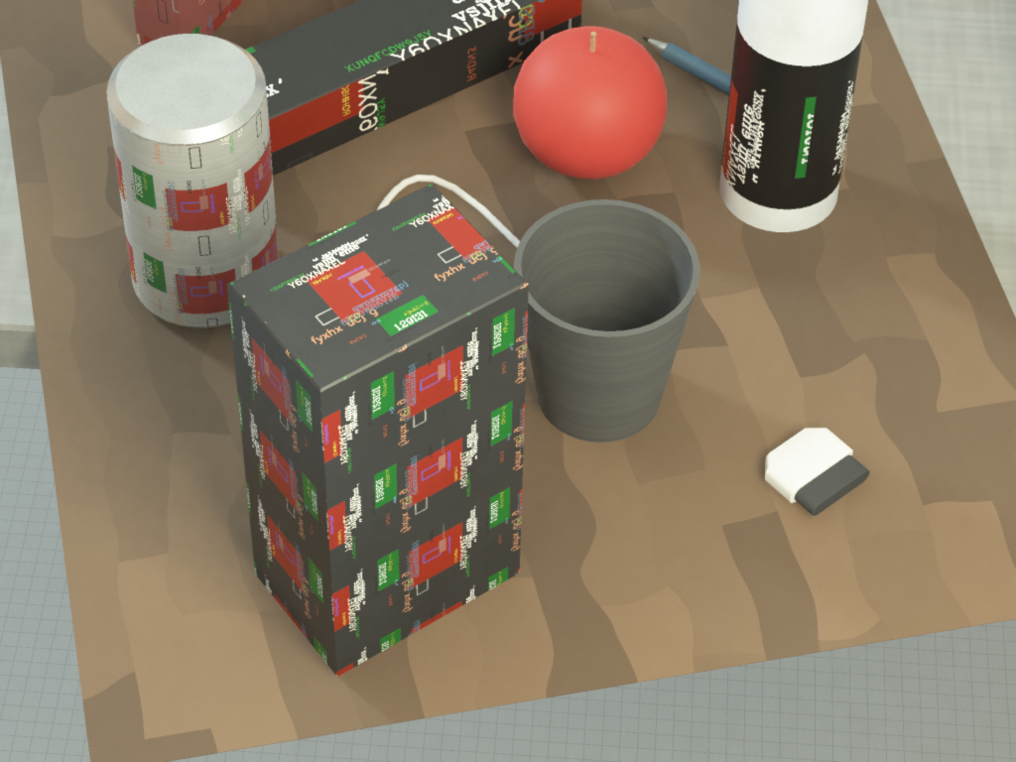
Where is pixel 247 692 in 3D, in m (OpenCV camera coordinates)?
(-0.103, 0.124, 1.069)

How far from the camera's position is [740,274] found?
3.995 feet

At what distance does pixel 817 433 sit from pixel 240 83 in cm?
28.4

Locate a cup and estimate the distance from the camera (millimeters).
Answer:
[604, 291], 1162 millimeters

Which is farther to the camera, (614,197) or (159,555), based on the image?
(614,197)

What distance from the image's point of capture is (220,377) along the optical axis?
117.4 centimetres

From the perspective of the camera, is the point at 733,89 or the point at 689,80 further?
the point at 689,80

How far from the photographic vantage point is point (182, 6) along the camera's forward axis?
127.5 centimetres

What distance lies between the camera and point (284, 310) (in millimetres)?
961

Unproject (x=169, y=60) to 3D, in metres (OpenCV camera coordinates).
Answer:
(-0.142, -0.134, 1.126)

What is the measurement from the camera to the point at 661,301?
3.766ft

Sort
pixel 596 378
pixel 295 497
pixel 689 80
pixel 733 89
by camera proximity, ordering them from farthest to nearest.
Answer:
pixel 689 80, pixel 733 89, pixel 596 378, pixel 295 497

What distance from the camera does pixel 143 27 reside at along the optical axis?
1297mm

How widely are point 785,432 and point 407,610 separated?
0.194 meters

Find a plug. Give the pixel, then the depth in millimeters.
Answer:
(814, 469), 1132 millimeters

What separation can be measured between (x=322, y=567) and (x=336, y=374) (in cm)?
11.1

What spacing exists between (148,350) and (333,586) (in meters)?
0.203

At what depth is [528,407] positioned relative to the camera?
1165mm

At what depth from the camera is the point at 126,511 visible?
3.693 feet
